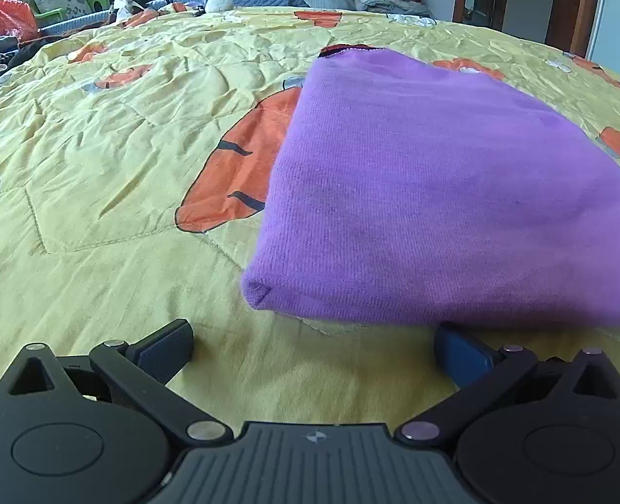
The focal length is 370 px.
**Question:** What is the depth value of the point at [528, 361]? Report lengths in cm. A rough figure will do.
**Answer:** roughly 8cm

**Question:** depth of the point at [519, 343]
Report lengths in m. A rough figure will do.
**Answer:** roughly 0.14m

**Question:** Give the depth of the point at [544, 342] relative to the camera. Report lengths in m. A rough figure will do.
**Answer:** roughly 0.14m

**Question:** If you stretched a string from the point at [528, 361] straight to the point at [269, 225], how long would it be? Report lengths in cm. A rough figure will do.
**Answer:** roughly 11cm

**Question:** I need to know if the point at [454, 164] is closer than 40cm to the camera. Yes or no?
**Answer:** yes

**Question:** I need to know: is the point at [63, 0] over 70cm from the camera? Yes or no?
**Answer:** yes

